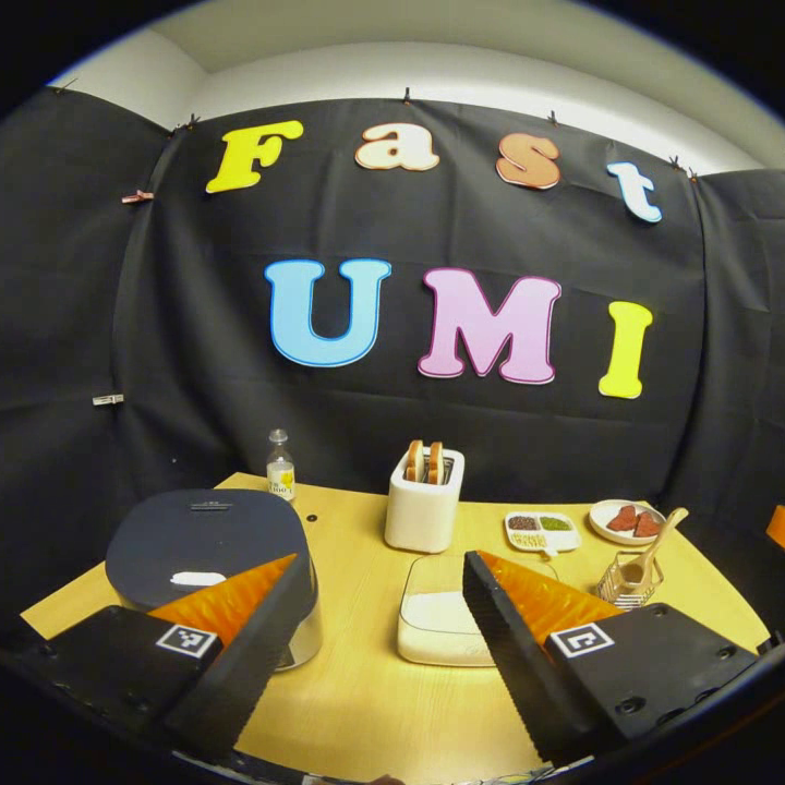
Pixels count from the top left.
would the white toaster travel farther from the camera or closer to it on its way to the rice cooker? -> closer
Horizontal direction for moving the white toaster to the small bottle? (left/right) -> left
Which is it for the rice cooker to reach the small bottle: farther from the camera, or closer to it? -> farther
